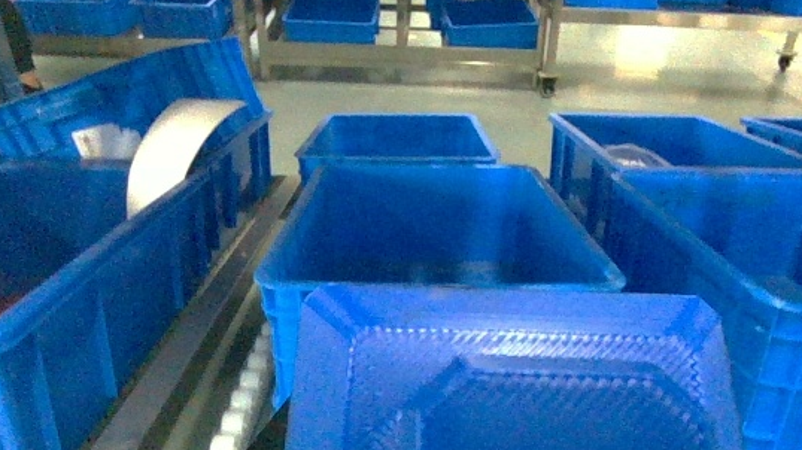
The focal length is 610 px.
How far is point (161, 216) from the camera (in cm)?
68.2
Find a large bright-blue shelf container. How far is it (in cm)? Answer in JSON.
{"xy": [786, 251], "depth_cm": 90.9}
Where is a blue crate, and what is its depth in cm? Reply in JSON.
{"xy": [594, 377], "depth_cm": 6.7}
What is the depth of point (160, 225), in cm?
69.8
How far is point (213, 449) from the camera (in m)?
0.563
